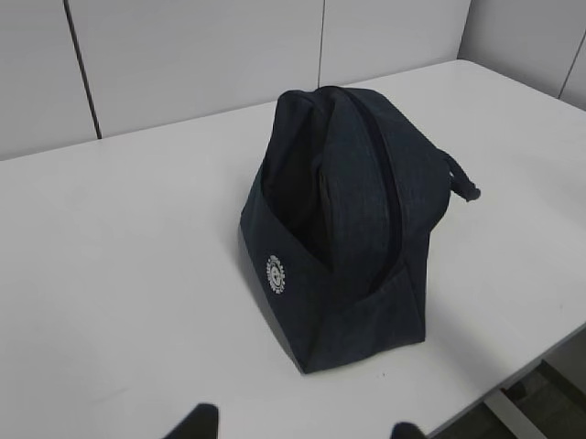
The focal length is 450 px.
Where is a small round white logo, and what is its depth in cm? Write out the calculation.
Pixel: (276, 273)
Edges: (272, 255), (278, 294)
Size in the image = √((278 - 272)² + (294 - 255)²) = 39 px
Real size ≈ 3.3 cm
Distance from the camera = focal length · real size / size in the image = 450 · 3.3 / 39 = 38.1 cm
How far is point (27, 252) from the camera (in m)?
0.45
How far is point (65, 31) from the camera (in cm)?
52.0
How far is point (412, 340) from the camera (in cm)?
39.2
